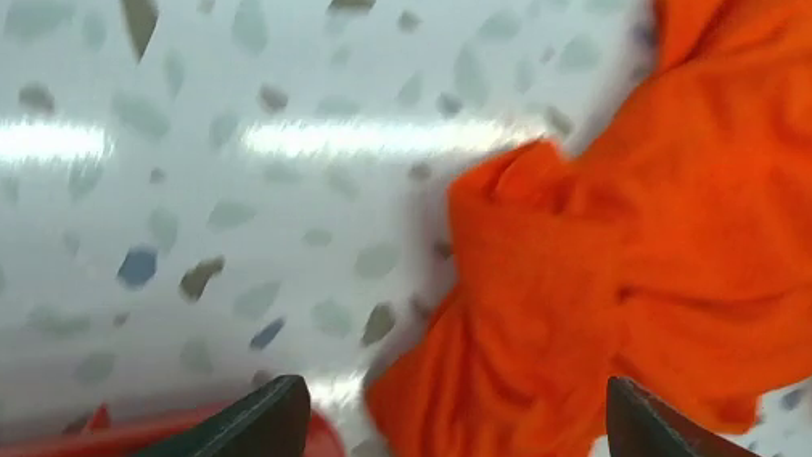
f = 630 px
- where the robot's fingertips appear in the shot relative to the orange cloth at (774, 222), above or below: below
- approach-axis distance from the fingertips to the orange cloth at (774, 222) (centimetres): 16.4
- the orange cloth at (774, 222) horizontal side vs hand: right
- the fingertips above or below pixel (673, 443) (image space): above
